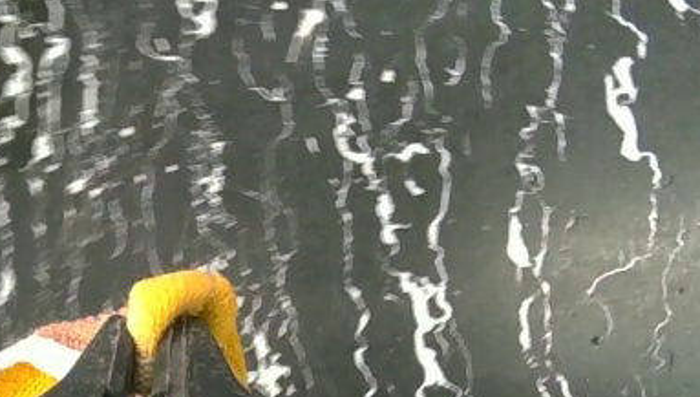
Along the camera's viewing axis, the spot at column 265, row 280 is 48.3 centimetres out.
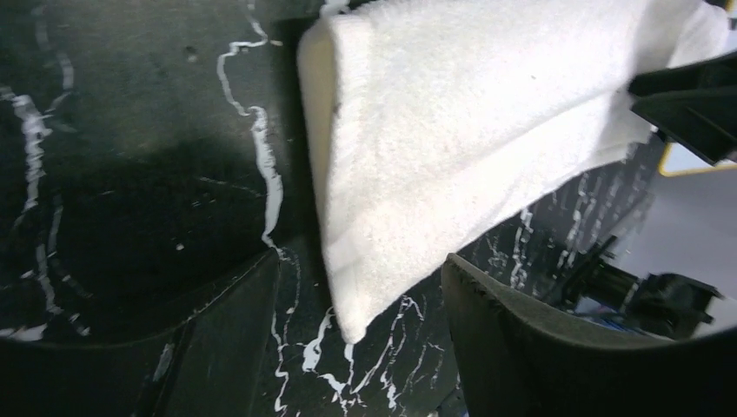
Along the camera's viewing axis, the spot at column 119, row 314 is 11.8 centimetres out.
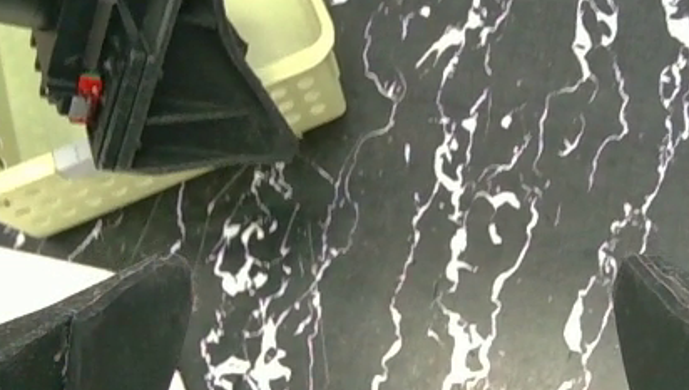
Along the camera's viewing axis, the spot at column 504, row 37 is 42.7 centimetres out.
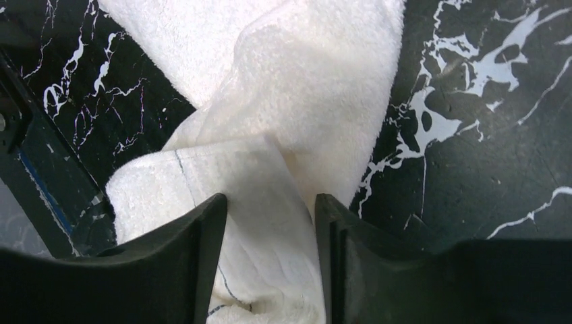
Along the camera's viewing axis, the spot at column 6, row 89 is 29.9 centimetres out.
